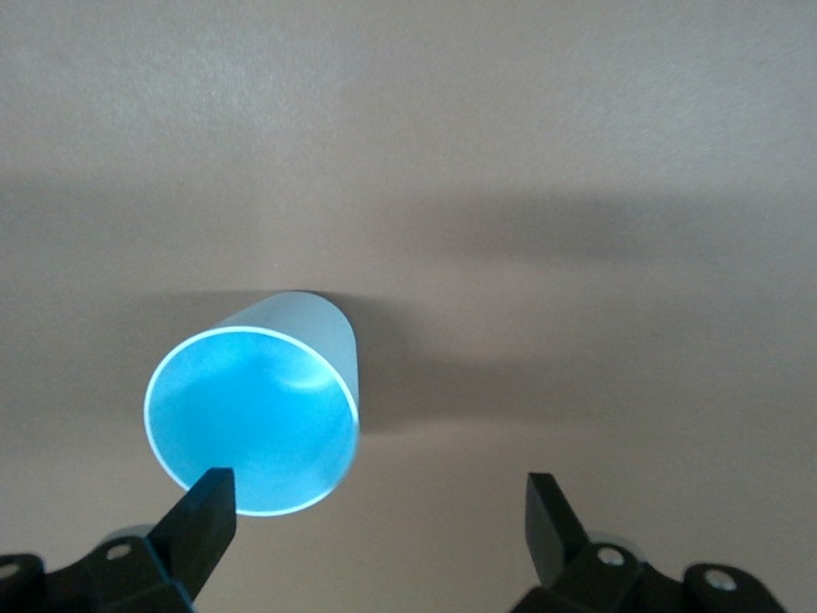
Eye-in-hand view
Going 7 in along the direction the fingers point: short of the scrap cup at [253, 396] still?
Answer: No
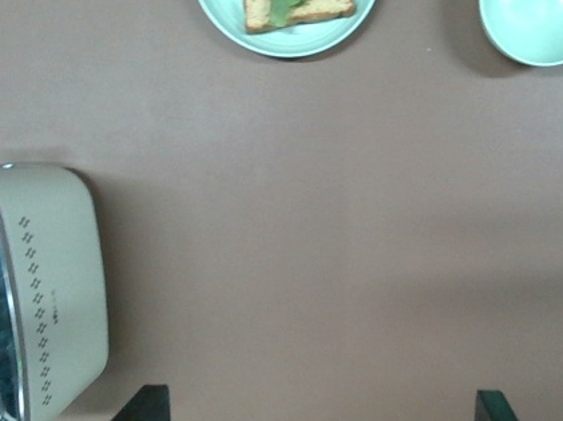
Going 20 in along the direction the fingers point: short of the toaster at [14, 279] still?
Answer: No
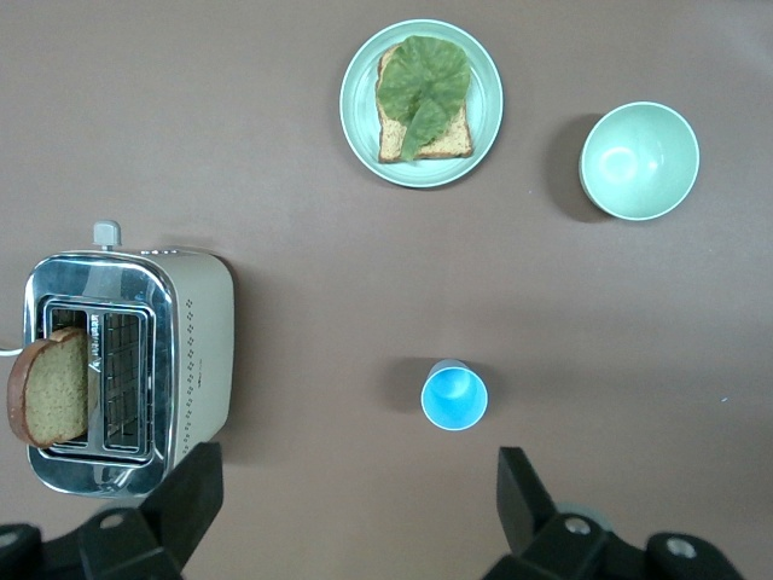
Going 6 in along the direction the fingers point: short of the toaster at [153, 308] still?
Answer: Yes
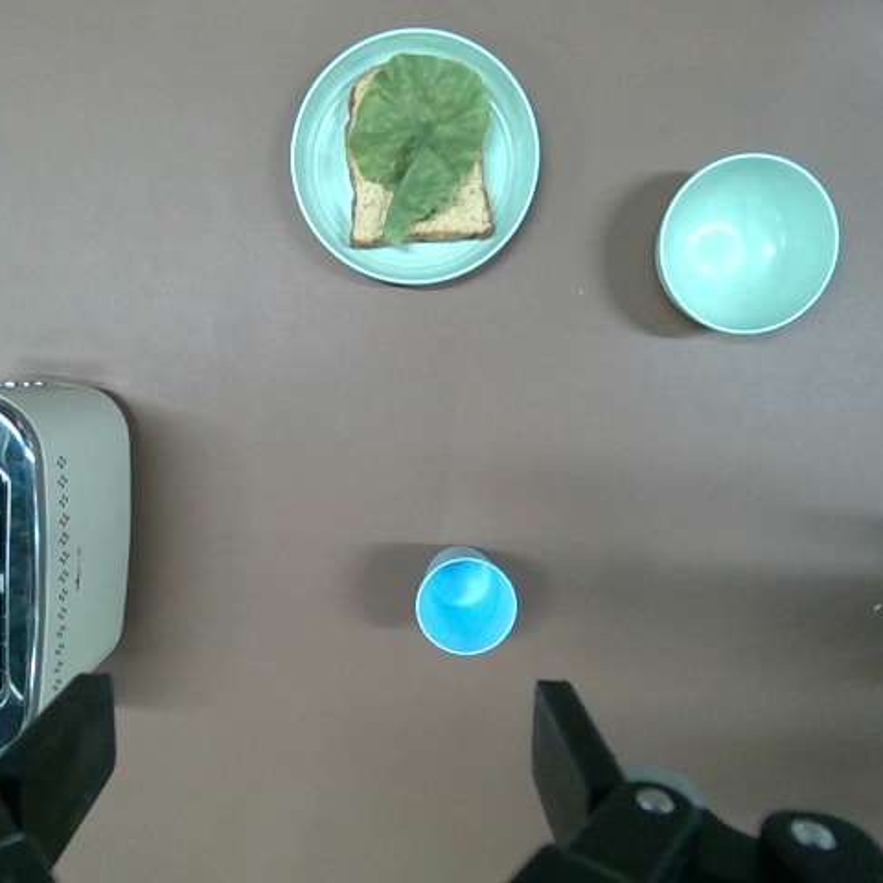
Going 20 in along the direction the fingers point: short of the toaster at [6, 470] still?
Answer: No
